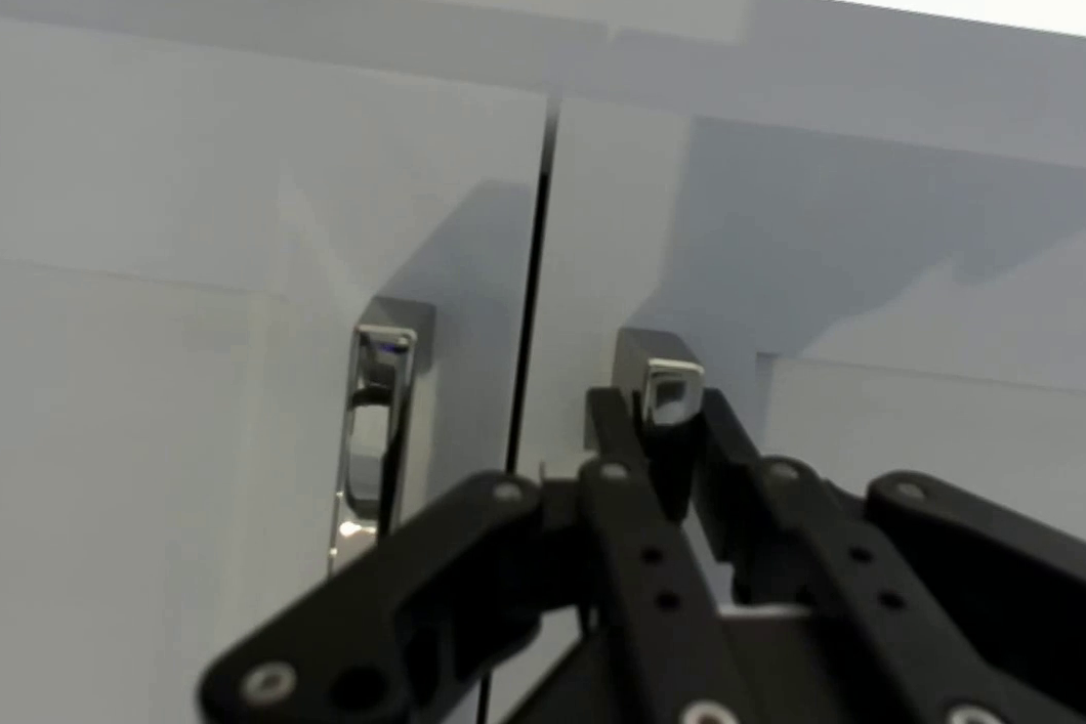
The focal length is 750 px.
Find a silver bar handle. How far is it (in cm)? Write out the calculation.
Position in the image: (398, 323)
Edge pixels: (342, 433), (406, 443)
Apparent span = √((406 − 342)² + (443 − 433)²) = 65 px
True span ≈ 1.2 cm
Depth = focal length × true span ÷ apparent span = 750 × 1.2 ÷ 65 = 13.8 cm
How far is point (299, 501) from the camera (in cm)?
17.9
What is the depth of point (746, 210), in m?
0.183
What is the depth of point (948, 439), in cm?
19.2
